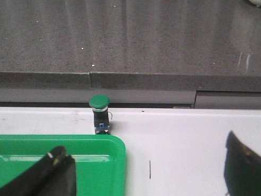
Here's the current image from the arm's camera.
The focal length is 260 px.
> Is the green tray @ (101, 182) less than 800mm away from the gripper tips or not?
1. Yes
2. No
1
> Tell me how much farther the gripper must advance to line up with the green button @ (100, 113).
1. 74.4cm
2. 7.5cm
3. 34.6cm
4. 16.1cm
3
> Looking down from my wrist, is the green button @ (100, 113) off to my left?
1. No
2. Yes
2
